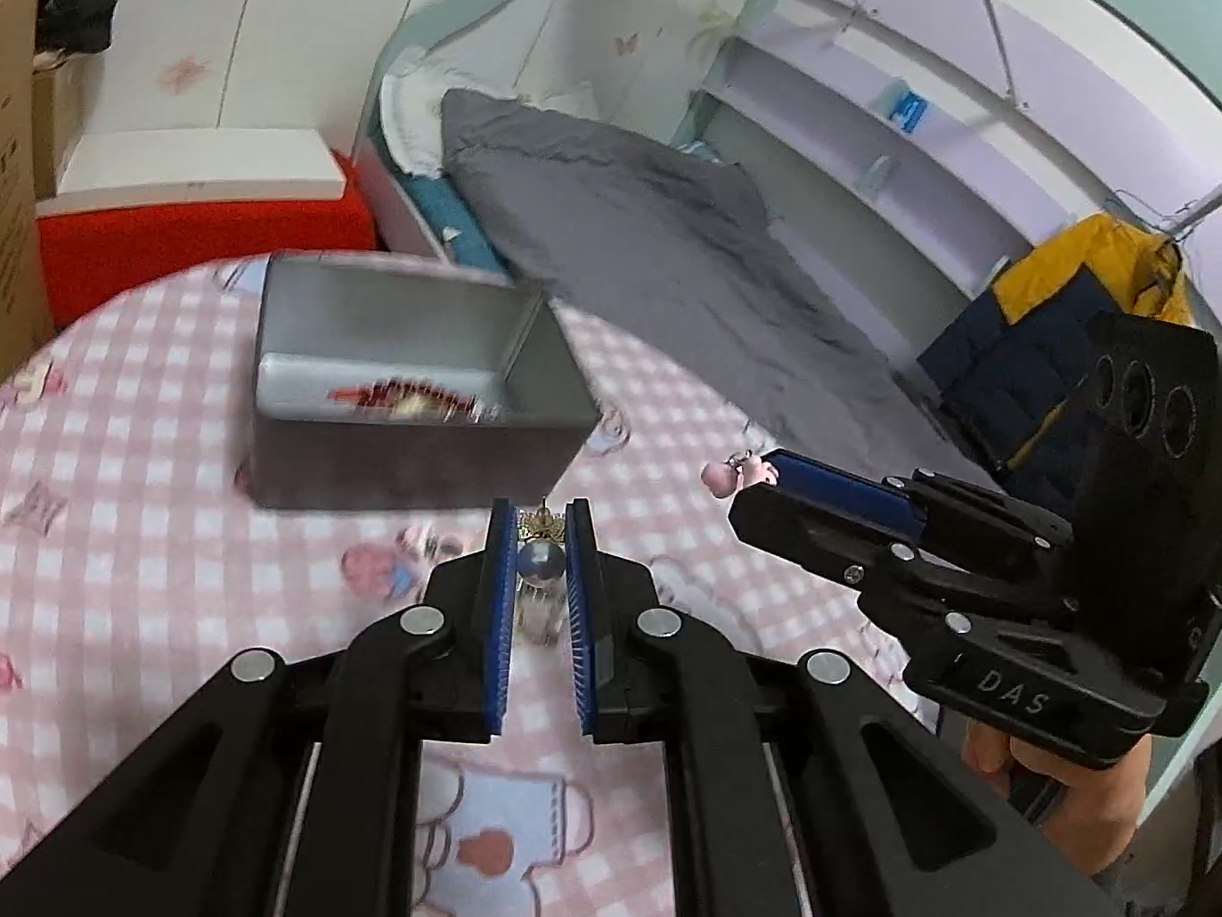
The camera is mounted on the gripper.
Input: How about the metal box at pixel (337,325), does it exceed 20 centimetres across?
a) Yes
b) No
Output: b) No
